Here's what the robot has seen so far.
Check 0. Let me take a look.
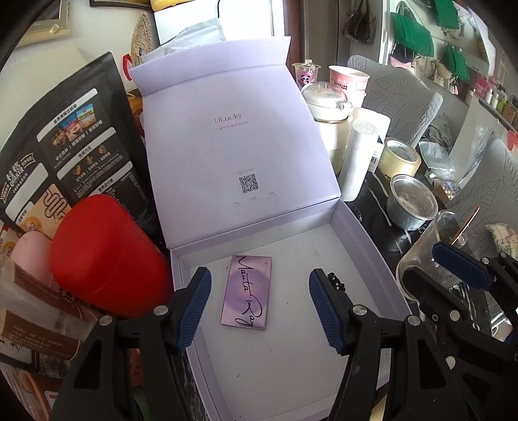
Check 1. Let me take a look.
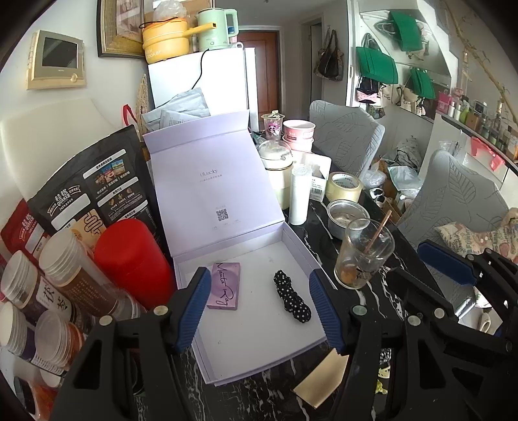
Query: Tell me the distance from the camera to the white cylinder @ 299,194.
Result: Roughly 39.8 centimeters
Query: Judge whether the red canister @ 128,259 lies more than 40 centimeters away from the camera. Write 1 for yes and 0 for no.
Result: 0
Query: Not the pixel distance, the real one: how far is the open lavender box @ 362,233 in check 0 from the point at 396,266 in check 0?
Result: Roughly 9.8 centimeters
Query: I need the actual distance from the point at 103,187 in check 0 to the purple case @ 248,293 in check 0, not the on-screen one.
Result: Roughly 21.0 centimeters
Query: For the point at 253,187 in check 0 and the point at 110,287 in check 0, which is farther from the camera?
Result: The point at 253,187 in check 0
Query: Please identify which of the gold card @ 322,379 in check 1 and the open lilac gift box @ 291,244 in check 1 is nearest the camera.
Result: The gold card
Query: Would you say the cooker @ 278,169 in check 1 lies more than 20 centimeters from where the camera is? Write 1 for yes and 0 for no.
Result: 1
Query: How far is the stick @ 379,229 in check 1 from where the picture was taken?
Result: Roughly 28.9 centimeters
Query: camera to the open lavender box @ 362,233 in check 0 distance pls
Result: Roughly 21.2 centimeters
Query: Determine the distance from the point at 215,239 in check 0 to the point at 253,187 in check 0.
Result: Roughly 7.3 centimeters
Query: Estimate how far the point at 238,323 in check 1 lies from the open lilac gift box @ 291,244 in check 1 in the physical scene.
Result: Roughly 17.7 centimeters
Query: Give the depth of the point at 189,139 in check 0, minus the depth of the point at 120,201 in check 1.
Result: -6.5 centimeters
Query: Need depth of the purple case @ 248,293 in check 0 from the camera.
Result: Roughly 21.5 centimeters
